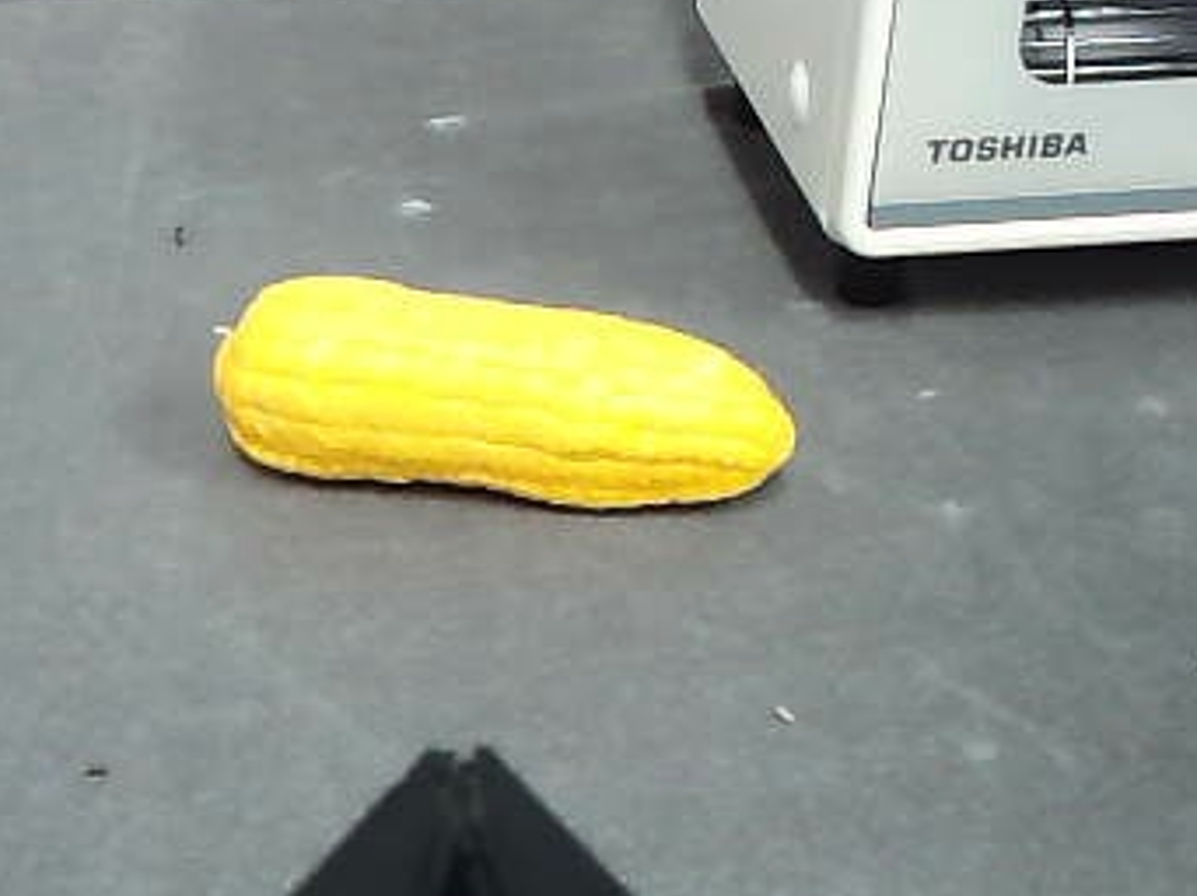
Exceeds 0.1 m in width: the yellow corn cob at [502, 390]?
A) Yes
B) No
B
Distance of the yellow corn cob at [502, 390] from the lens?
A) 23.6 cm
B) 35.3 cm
B
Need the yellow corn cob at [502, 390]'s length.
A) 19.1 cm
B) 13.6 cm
B
